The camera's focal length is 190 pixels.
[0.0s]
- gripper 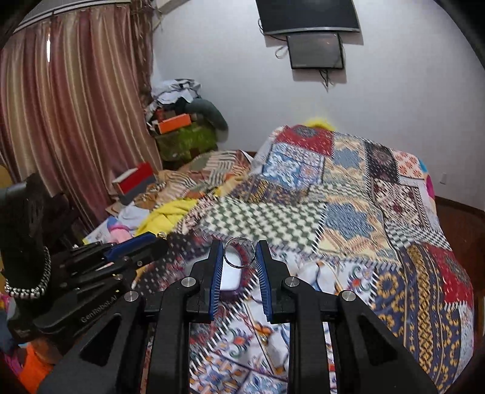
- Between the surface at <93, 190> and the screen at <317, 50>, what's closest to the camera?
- the screen at <317, 50>
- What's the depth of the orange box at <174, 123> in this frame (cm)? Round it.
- 141 cm
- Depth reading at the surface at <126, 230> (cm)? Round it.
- 63 cm
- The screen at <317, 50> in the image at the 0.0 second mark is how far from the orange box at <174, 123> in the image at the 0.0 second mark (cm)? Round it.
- 125 cm
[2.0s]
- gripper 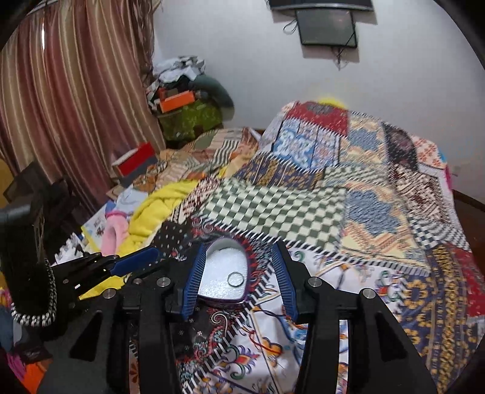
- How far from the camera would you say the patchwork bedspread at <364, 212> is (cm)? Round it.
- 27 cm
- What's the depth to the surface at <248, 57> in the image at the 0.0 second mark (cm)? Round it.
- 121 cm
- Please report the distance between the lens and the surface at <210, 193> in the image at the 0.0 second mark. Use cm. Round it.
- 91 cm
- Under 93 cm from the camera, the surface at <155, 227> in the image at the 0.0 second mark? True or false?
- true
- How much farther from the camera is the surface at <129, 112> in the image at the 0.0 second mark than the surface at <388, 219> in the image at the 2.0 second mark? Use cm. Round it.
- 119 cm
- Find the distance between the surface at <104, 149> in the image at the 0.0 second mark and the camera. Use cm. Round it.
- 135 cm
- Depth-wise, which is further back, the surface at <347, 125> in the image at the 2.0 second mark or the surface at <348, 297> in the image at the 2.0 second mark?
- the surface at <347, 125> in the image at the 2.0 second mark
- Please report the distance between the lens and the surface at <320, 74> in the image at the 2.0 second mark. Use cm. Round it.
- 102 cm
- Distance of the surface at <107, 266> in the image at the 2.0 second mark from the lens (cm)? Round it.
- 14 cm
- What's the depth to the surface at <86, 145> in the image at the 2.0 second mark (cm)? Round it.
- 115 cm
